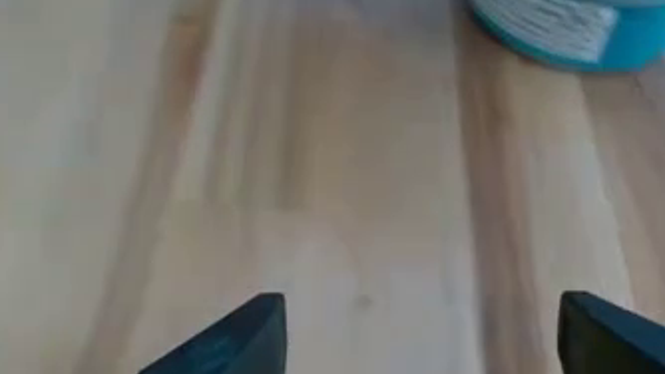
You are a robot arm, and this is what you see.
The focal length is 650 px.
Relative to the camera, is the spot at pixel x=488, y=221 nearer than the spot at pixel x=156, y=347?
=> no
distance from camera to the spot at pixel x=652, y=239?
=> 185 mm
How far does the spot at pixel x=550, y=184 lie from the point of view of this shot?
=> 197 mm
Depth to the spot at pixel x=518, y=34, please.
=> 229 mm
Distance of the spot at pixel x=301, y=339 from the lens?
=> 163 mm
Where along the depth axis is the spot at pixel x=82, y=156, counting from the camera?
=> 199 mm
